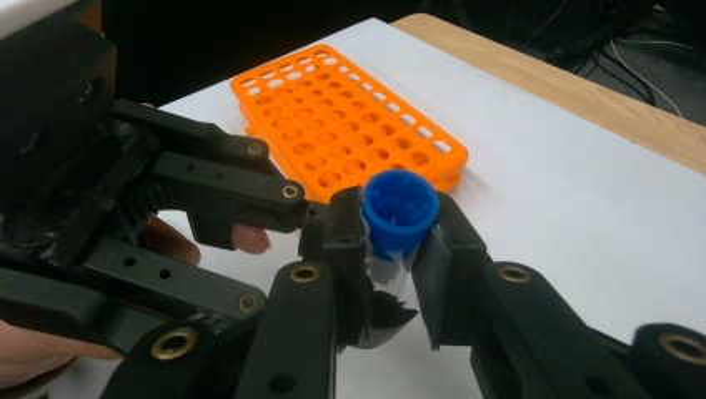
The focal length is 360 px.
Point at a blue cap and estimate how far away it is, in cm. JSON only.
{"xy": [400, 198], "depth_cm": 9.9}
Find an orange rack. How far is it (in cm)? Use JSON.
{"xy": [343, 132], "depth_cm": 31.4}
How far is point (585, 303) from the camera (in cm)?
24.3
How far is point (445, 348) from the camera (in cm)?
23.4
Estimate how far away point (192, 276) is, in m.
0.098
